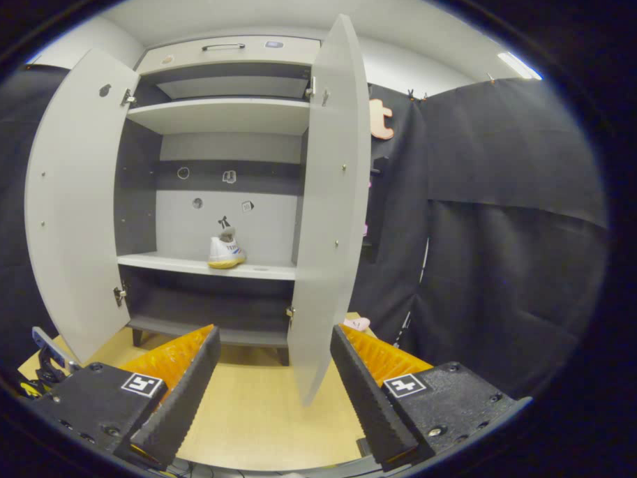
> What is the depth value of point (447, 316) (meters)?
It's about 0.874 meters away.
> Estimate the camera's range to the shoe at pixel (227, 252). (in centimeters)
The depth is 40.8 centimeters.
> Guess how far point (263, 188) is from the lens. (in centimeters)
Depth: 61.0 centimeters.
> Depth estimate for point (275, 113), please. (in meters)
0.425 meters, roughly.
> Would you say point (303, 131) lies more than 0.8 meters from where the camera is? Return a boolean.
False
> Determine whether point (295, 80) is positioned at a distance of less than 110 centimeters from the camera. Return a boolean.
True
